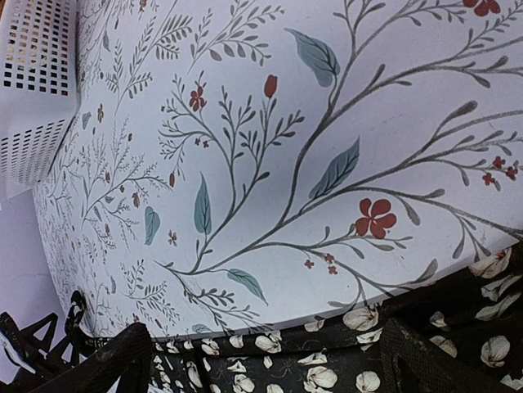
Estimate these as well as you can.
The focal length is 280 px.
Please state the horizontal and vertical adjustment that aligns the gripper's axis with the white lattice basket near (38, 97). Measure in cm.

22.2 left; 8.8 up

What's the forward offset of the white lattice basket from the fingertips along the tool axis? Measure in cm. Digits only.

16.3

